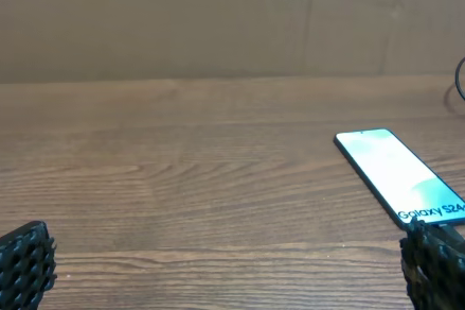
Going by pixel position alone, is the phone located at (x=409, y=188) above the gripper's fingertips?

yes

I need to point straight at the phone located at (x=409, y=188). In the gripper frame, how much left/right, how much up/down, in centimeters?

right: 19.5 cm / down: 14.3 cm

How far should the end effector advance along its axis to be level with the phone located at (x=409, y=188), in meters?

about 0.211 m

